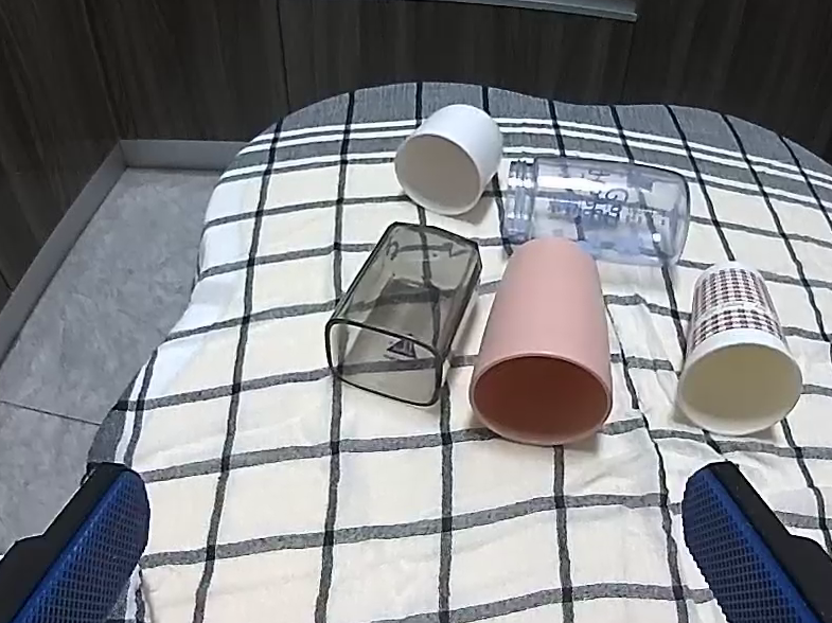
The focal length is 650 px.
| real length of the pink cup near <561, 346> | 5 in. |
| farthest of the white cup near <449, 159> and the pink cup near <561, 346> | The white cup. |
